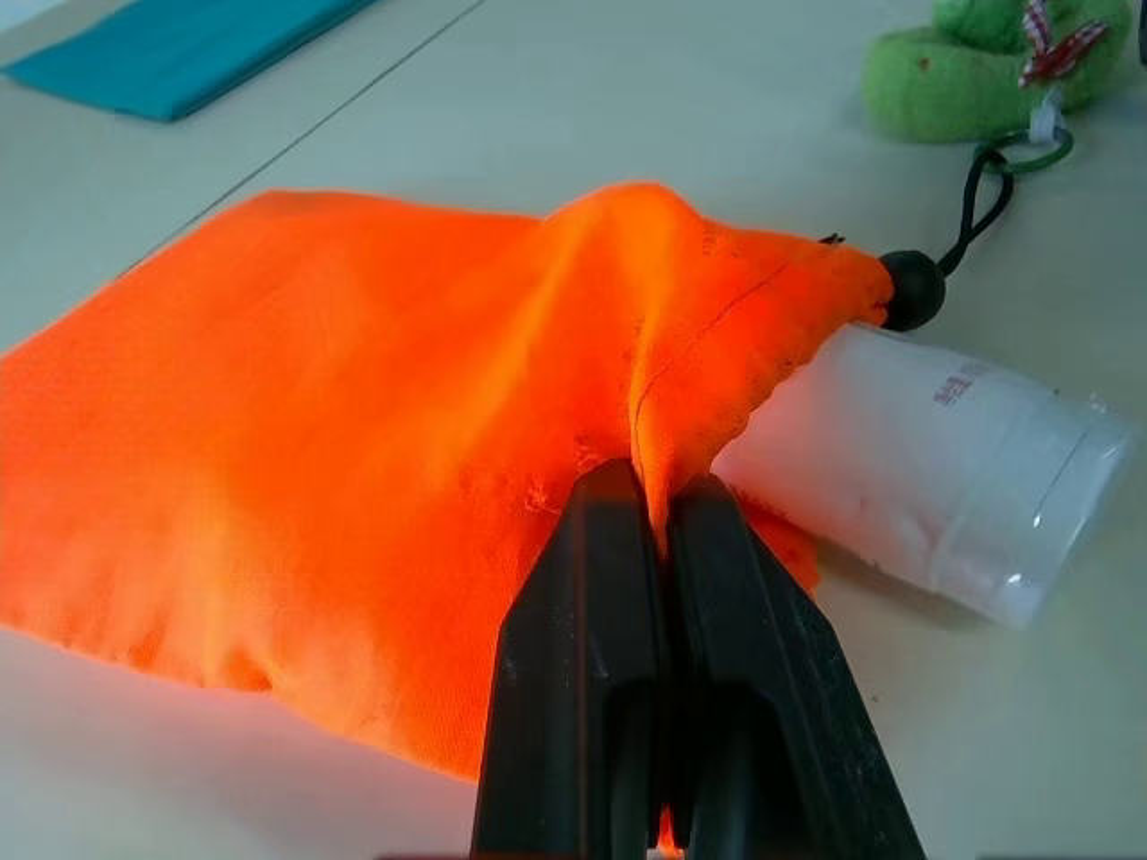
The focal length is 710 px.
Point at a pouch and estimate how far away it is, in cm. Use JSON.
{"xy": [357, 414], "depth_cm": 12.5}
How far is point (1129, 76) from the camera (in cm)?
20.4
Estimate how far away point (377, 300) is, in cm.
14.7
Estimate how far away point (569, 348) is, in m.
0.109
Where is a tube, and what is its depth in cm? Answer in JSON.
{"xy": [932, 482], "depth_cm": 10.8}
